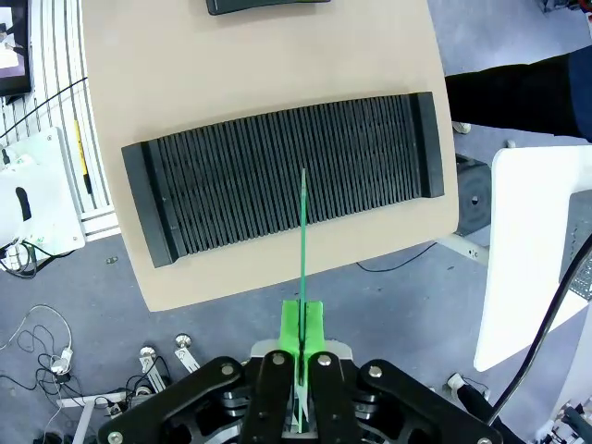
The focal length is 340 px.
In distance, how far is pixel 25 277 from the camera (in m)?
0.530

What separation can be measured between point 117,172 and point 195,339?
1243 mm

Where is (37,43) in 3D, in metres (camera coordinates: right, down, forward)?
(-0.529, -0.384, 0.445)

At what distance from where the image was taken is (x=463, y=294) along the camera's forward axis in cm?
185.4

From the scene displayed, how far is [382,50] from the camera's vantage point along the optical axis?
487mm

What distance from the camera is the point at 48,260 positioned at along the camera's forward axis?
0.558 meters

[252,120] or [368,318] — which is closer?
[252,120]

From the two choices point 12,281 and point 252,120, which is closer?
point 252,120

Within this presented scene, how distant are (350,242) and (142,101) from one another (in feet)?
1.326

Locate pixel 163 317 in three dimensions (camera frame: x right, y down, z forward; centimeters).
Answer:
(-62.1, 40.7, 143.5)

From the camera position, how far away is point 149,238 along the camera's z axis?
17.14 inches

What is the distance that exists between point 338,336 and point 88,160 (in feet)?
4.888

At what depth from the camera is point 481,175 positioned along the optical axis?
1.166 m

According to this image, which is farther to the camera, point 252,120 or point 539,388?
point 539,388

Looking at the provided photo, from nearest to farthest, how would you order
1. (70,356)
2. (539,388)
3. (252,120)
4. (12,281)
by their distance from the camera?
(252,120)
(12,281)
(70,356)
(539,388)

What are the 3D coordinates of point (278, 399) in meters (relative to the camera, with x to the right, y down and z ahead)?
(-0.005, 0.051, 0.091)

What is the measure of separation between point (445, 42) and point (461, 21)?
20.5 centimetres

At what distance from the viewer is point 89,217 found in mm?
566

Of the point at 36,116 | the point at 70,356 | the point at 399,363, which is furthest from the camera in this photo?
the point at 399,363

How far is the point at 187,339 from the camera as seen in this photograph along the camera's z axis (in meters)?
1.456

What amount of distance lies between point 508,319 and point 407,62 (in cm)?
69.5

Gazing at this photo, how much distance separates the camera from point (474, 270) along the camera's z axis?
182.6 centimetres

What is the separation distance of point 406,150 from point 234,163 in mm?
280
